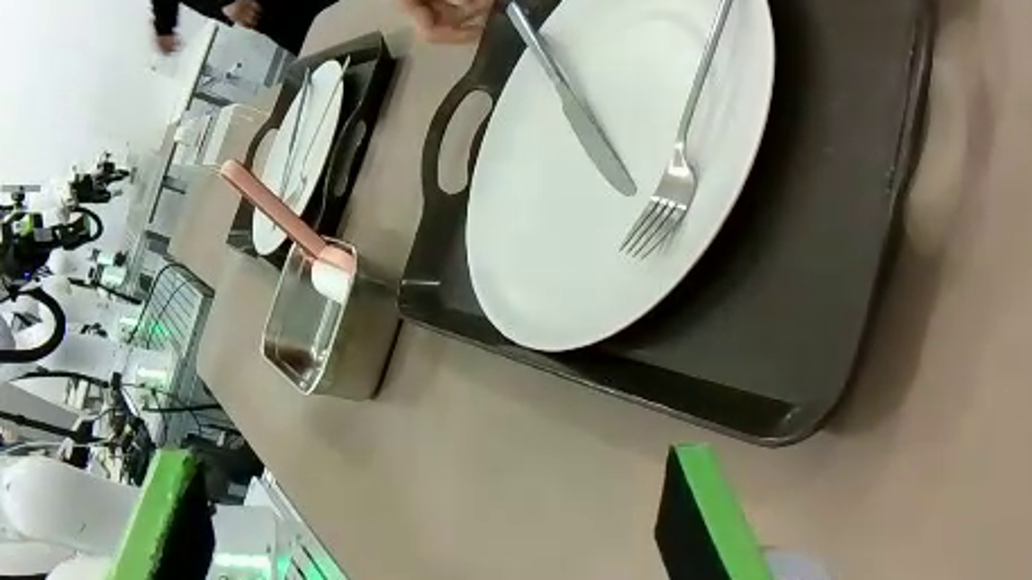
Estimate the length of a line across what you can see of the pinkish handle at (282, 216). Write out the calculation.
True size ≈ 10.9 cm
Edges: (224, 163), (321, 251)
Apparent size = sqrt((321 - 224)^2 + (251 - 163)^2) = 131 px
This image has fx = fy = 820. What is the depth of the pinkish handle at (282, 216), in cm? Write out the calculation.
Distance = focal length * true size / apparent size = 820 * 10.9 / 131 = 68.2 cm
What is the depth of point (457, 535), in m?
0.50
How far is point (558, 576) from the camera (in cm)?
40.6
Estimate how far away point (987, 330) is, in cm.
25.4
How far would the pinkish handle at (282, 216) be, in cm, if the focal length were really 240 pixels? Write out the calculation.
Distance = focal length * true size / apparent size = 240 * 10.9 / 131 = 20.0 cm
